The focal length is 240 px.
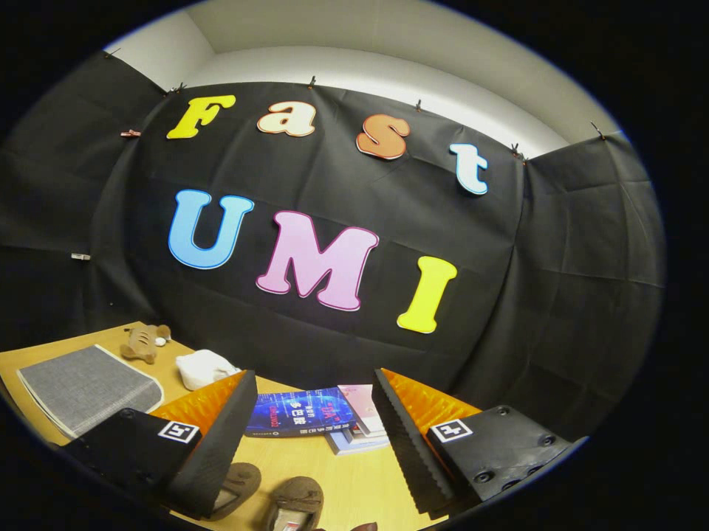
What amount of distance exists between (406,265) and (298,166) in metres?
0.561

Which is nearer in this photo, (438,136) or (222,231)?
(222,231)

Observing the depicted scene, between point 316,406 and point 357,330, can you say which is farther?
point 357,330

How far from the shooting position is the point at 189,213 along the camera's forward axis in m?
0.748

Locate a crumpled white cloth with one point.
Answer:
(204, 368)

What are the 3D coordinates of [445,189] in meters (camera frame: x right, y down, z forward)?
(0.362, -0.339, 0.857)

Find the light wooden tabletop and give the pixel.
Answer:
(357,479)

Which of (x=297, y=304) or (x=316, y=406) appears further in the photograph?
(x=297, y=304)

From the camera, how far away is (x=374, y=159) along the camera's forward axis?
830mm

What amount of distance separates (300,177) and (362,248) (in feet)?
1.199

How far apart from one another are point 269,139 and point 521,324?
1319mm

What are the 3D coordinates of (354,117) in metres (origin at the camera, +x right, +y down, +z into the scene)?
(0.025, -0.693, 0.818)

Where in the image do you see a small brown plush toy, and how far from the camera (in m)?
(143, 341), 0.505 m

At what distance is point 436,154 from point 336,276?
69.1 centimetres

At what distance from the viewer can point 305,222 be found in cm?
79.5

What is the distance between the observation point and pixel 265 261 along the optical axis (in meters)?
0.779

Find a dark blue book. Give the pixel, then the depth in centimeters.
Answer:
(297, 413), 46.3 centimeters

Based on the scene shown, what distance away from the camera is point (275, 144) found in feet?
2.568

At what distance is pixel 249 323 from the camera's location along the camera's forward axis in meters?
0.764

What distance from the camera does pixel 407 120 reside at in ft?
2.775

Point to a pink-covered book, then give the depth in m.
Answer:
(362, 407), 0.526 m

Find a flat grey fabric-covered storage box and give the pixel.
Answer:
(84, 387)

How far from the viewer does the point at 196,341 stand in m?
0.746
